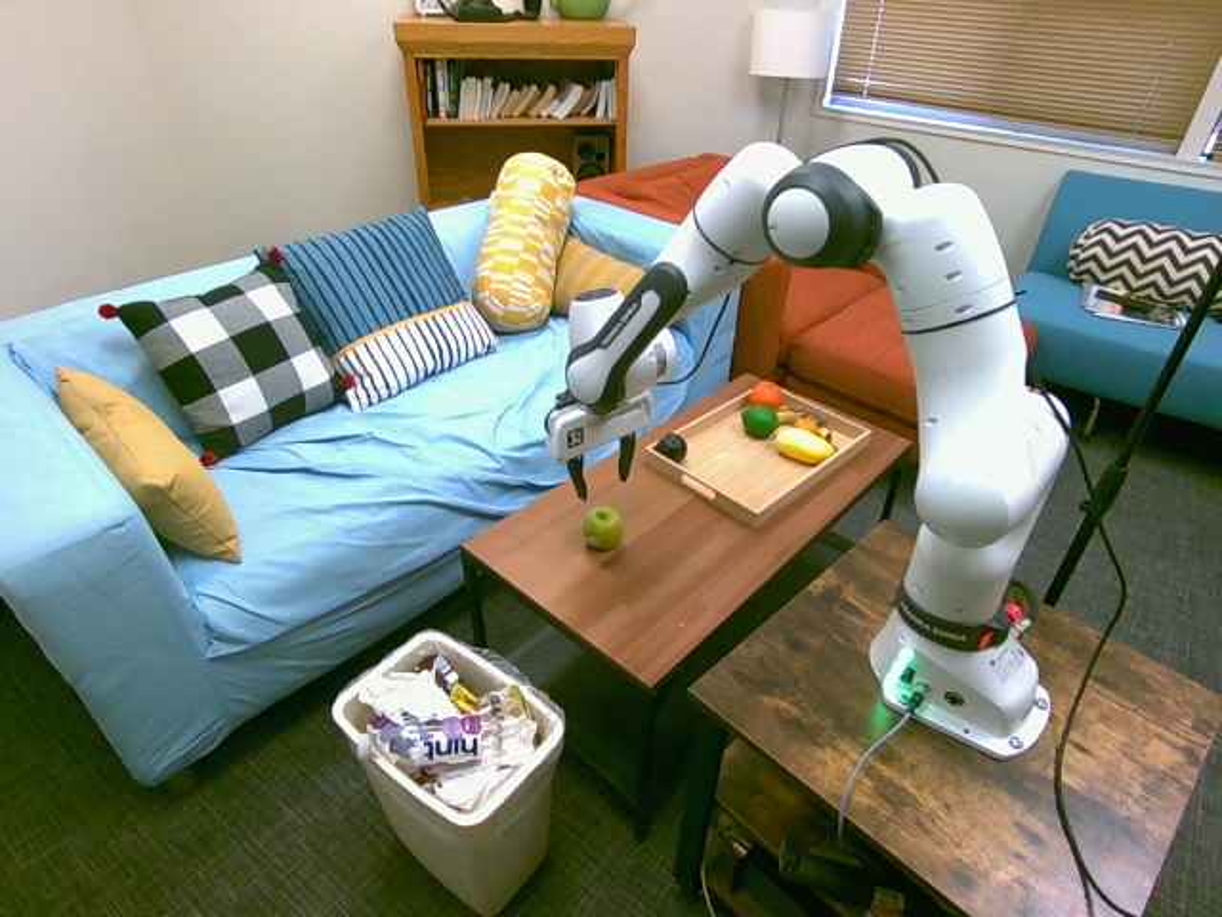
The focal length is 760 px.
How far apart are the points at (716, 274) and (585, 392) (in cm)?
24.6
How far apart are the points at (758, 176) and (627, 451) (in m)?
0.573
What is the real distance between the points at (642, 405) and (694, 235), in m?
0.407
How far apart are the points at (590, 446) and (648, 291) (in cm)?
35.6
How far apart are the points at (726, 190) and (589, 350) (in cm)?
28.0
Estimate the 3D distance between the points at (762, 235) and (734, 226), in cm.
3.5
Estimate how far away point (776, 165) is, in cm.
83.0
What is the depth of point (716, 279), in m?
0.920
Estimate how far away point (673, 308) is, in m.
0.933
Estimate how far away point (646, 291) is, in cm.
94.1
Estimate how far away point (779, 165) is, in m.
0.831
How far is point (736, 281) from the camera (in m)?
0.932
